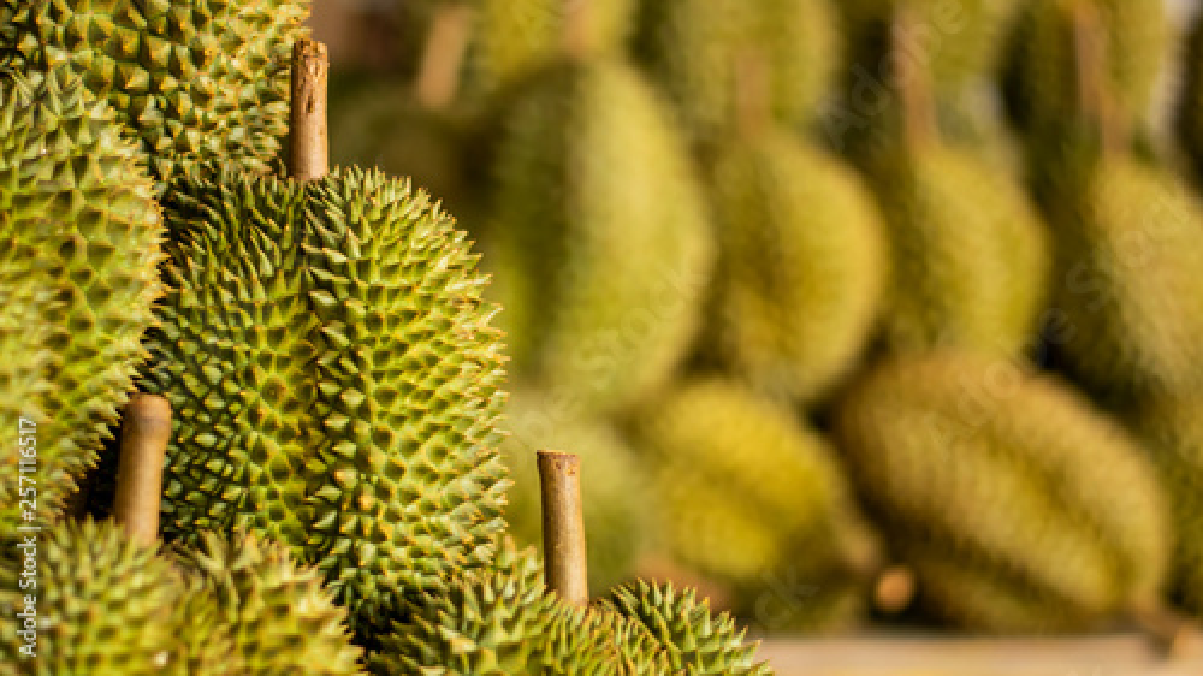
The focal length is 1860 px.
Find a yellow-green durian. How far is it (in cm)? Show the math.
Pixel: (1004, 494)
Edges: (850, 390), (1158, 597)
Size in the image = √((1158 − 850)² + (597 − 390)²) = 371 px
Actual size ≈ 28.6 cm
Distance = focal length × actual size / size in the image = 1860 × 28.6 / 371 = 143.4 cm
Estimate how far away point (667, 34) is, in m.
1.458
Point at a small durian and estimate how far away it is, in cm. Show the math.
Pixel: (595, 236)
Edges: (585, 61), (605, 412)
Size in the image = √((605 − 585)² + (412 − 61)²) = 352 px
Actual size ≈ 24.5 cm
Distance = focal length × actual size / size in the image = 1860 × 24.5 / 352 = 129.5 cm
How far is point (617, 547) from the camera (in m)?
1.273
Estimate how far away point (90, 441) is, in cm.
61.5
